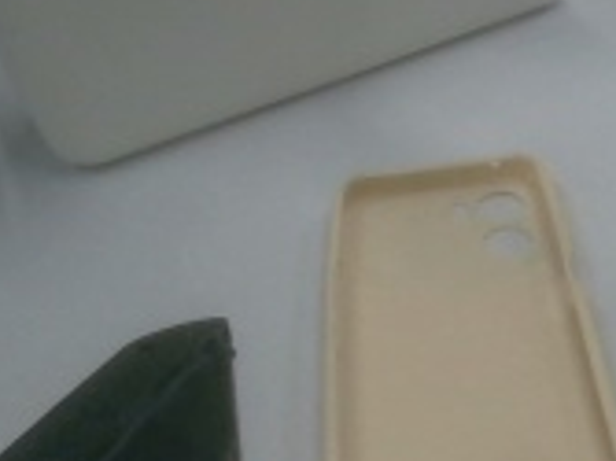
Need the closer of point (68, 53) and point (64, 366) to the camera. point (64, 366)
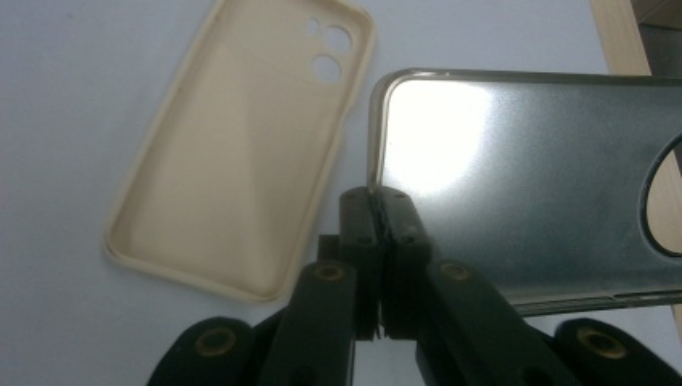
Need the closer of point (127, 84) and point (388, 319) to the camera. point (388, 319)
